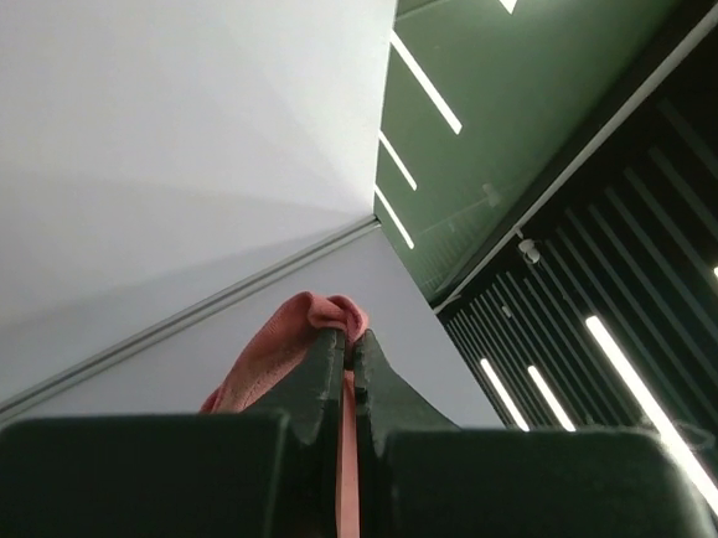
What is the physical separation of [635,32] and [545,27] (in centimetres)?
40.0

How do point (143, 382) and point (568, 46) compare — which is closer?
point (143, 382)

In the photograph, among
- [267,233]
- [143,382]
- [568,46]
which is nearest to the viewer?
[267,233]

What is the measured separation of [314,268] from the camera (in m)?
1.066

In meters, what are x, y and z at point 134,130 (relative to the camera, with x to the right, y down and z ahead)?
(-0.231, -0.143, 0.494)

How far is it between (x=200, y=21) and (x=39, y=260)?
1.242 feet

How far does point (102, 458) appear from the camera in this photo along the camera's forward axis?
0.032 meters

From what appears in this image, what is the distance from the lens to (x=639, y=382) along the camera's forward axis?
2356mm

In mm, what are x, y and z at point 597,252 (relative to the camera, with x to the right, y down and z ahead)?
(1106, -78, 2240)

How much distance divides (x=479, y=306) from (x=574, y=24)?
2.715m

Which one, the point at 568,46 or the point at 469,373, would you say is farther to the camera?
the point at 568,46

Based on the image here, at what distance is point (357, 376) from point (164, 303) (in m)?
0.897

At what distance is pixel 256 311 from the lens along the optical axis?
103.4 centimetres

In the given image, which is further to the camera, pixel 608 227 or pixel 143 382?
pixel 608 227

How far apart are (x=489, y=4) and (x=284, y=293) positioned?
0.680 m

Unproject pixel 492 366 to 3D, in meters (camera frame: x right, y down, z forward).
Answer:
(1.040, 0.757, 3.756)

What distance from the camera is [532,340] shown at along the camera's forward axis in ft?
10.333

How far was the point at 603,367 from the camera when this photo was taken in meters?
2.597

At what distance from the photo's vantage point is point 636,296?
7.117ft

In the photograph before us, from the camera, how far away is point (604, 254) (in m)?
2.224

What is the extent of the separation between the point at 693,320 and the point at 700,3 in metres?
1.327

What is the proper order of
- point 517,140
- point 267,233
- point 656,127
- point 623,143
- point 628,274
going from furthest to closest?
point 628,274, point 623,143, point 656,127, point 517,140, point 267,233

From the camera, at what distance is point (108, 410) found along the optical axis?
95.5cm
